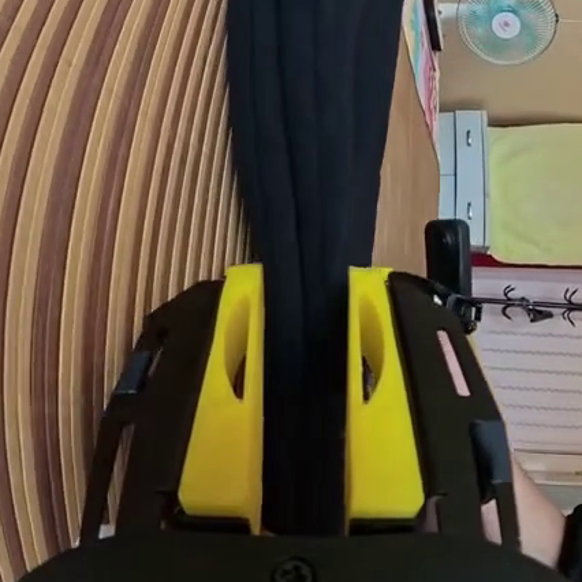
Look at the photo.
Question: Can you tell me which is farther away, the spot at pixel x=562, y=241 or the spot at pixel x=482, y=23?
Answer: The spot at pixel x=562, y=241, I'd say.

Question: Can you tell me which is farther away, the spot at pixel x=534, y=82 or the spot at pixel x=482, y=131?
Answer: The spot at pixel x=482, y=131, I'd say.

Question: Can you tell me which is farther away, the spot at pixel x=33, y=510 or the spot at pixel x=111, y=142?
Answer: The spot at pixel x=111, y=142, I'd say.

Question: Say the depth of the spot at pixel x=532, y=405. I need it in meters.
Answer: I'd estimate 2.54 m.

